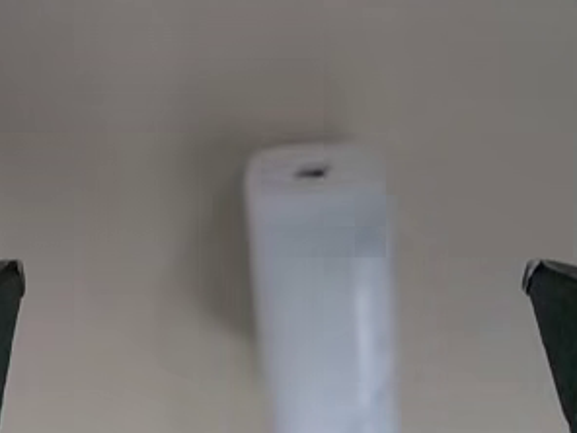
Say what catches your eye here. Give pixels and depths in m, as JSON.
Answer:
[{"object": "white charger", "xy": [320, 295], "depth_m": 0.129}]

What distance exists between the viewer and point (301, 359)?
0.436 feet

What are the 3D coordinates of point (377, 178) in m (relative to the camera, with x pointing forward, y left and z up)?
(0.128, -0.014, 0.006)

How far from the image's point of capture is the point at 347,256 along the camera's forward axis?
12.7 cm

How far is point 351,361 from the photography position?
13.3 centimetres

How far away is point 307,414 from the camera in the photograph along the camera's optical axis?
136mm

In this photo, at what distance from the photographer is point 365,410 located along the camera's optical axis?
135 mm

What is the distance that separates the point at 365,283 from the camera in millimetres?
129

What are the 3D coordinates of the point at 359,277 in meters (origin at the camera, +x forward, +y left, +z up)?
(0.128, -0.011, -0.010)

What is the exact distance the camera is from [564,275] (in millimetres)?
100

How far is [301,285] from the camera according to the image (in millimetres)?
129
